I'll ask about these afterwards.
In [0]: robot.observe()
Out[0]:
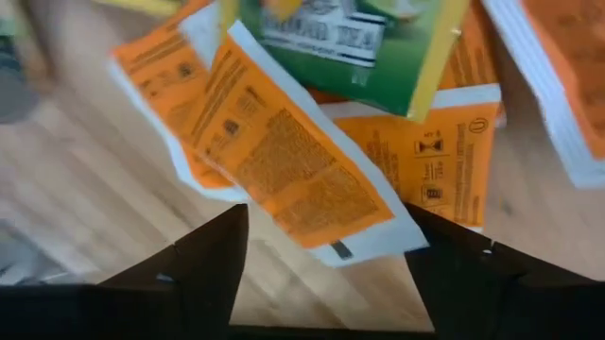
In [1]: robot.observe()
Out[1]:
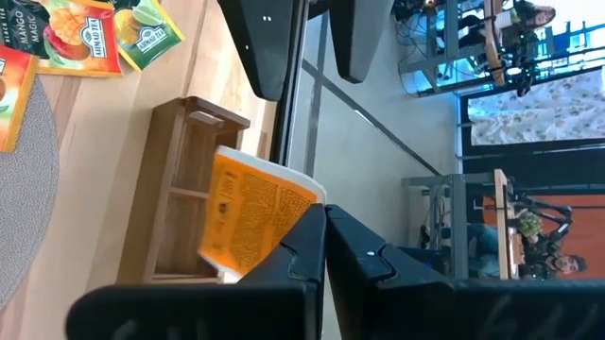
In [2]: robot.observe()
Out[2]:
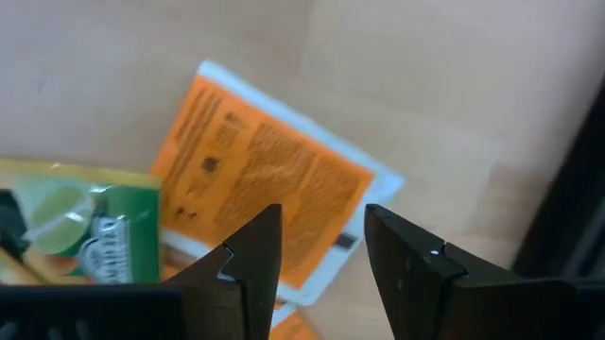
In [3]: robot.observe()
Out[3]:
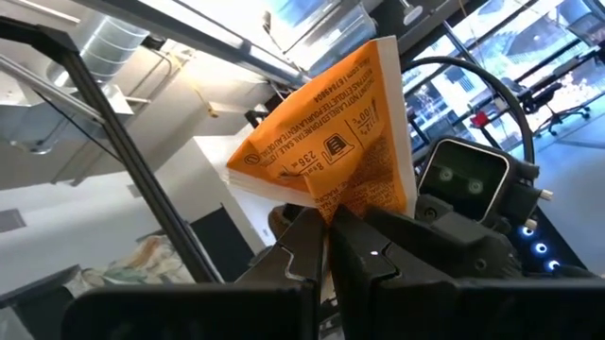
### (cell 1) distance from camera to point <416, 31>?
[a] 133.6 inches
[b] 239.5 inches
a

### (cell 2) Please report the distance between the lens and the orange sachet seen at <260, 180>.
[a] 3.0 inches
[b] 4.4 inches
b

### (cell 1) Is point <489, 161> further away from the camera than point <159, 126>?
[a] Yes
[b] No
a

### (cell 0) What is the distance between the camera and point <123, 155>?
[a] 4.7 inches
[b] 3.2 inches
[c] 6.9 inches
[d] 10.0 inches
c

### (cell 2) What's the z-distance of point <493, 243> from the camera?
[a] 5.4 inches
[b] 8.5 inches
a

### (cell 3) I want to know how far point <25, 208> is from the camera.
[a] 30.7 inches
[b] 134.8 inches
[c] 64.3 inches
b

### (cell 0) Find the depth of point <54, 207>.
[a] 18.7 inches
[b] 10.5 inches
b

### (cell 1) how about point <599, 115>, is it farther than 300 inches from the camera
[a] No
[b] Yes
a

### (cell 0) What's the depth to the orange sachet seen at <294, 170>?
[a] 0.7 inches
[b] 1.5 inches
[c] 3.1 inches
c

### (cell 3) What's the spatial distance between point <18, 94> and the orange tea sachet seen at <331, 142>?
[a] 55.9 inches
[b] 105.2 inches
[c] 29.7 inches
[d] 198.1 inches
b

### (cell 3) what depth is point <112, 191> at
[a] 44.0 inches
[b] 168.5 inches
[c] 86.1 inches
b

